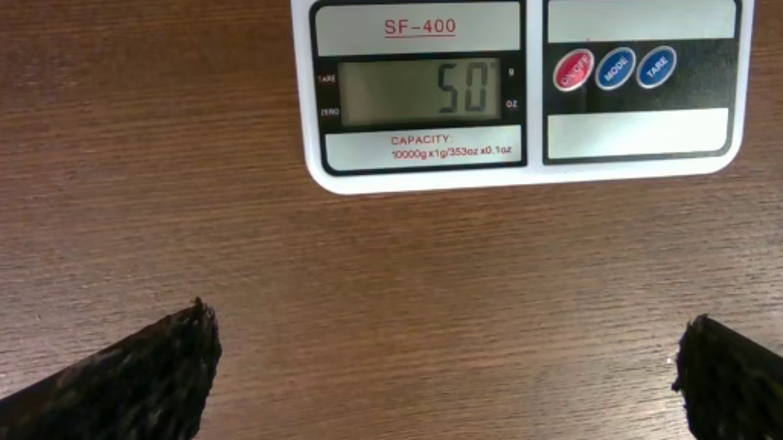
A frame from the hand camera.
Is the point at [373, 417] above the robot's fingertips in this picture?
no

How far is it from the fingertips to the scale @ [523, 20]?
~10.6 centimeters

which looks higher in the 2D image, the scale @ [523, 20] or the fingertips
the scale @ [523, 20]

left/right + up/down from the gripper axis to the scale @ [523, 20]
2.2 centimeters to the right / 4.4 centimeters up

